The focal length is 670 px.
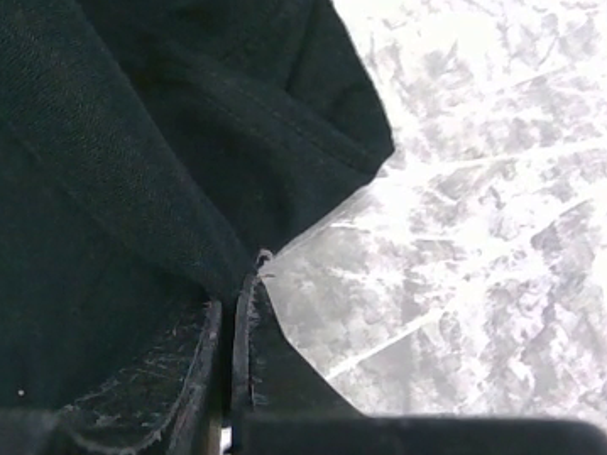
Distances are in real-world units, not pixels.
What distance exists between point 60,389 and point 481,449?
0.196 m

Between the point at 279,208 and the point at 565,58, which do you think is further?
the point at 565,58

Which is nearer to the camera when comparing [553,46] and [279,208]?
[279,208]

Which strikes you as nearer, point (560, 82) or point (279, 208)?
point (279, 208)

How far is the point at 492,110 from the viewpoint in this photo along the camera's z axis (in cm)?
23.4

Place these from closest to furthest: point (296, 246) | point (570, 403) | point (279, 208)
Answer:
1. point (279, 208)
2. point (296, 246)
3. point (570, 403)

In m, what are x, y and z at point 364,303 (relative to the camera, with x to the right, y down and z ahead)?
(0.021, 0.026, 0.232)

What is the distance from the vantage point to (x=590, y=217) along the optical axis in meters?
0.246

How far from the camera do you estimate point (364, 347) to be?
0.768 feet

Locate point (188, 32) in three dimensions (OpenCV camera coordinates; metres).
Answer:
(-0.035, -0.059, 0.200)

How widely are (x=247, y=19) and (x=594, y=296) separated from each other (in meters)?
0.159

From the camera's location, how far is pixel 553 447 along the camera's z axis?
0.034 meters

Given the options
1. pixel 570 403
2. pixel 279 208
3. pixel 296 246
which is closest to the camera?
pixel 279 208

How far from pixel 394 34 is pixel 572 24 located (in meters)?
0.065

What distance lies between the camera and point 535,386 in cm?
25.0

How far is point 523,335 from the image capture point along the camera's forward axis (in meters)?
0.246

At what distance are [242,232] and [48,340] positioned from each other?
69 millimetres

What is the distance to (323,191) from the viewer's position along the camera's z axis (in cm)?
20.1

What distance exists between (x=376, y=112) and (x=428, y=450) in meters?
0.190

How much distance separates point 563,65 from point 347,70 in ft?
0.264

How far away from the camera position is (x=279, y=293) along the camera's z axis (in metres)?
0.226

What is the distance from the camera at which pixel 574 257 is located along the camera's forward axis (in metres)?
0.247

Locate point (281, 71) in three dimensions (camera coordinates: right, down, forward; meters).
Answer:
(-0.007, -0.047, 0.202)
